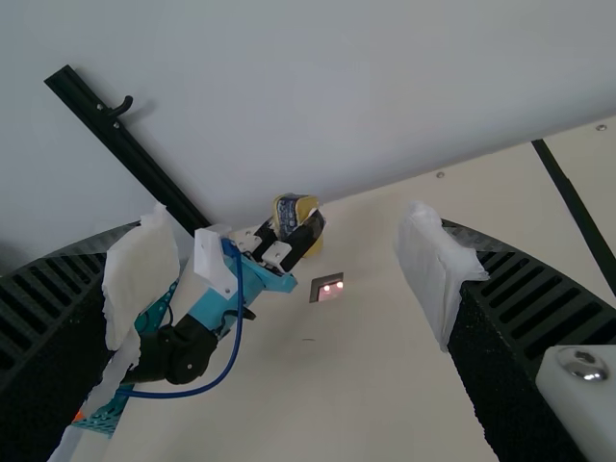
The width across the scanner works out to 0.059 metres.
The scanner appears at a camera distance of 0.658 metres.
